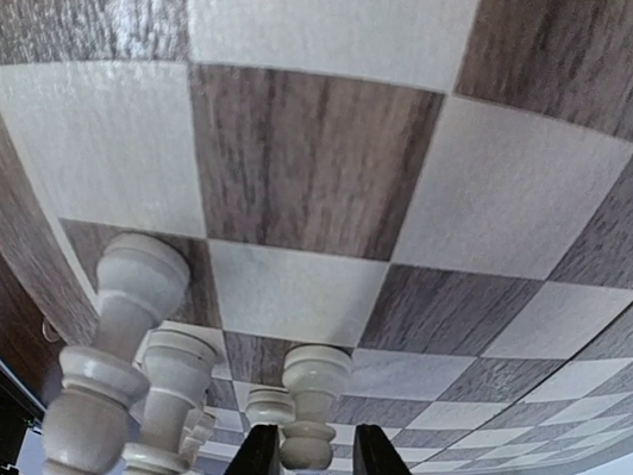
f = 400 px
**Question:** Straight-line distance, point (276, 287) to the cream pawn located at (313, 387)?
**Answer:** 2.9 cm

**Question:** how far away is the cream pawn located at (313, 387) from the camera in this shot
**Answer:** 8.6 cm

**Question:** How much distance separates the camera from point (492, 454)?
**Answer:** 17.2 cm

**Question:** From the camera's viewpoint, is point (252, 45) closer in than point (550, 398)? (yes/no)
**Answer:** yes

